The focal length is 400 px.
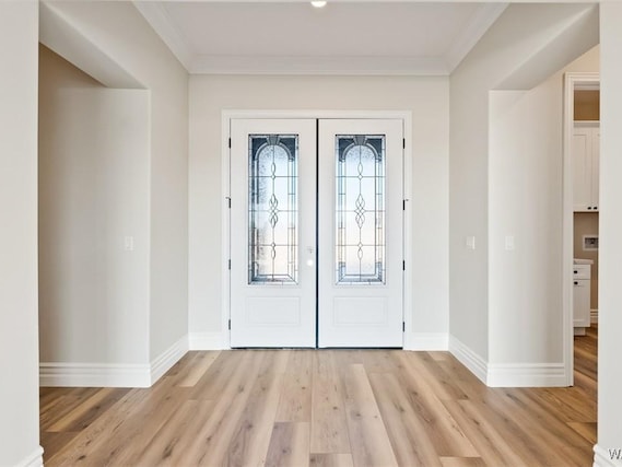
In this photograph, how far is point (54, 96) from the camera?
3.15 m

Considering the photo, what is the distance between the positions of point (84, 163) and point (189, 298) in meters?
1.61

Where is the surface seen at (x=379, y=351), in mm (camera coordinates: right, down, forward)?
(697, 1191, 4002)

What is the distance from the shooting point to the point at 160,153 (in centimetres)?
334

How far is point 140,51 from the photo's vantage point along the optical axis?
9.80ft

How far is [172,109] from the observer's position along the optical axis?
362cm

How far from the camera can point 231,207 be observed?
409 centimetres

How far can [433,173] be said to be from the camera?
13.3ft

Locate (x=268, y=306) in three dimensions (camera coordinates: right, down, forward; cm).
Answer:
(-44, 75, 411)

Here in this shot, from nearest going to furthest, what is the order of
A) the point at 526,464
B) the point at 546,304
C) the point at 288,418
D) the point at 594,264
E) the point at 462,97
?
1. the point at 526,464
2. the point at 288,418
3. the point at 546,304
4. the point at 462,97
5. the point at 594,264

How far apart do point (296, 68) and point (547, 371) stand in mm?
3516

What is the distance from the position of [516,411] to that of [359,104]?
3021 mm

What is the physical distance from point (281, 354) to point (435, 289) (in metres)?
1.69

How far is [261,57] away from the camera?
3.97 metres

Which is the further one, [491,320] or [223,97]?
[223,97]

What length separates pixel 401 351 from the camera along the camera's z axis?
4.01 metres

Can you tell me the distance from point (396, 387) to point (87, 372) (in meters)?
2.41

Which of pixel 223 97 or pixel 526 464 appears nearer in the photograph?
pixel 526 464

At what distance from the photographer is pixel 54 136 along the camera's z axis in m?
3.14

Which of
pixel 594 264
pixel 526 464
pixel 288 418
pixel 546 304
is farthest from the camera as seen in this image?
pixel 594 264

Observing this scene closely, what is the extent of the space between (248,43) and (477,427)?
3596 millimetres

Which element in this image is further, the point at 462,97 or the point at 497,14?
the point at 462,97

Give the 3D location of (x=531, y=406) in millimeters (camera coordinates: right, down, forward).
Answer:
(1545, 1208, 2751)
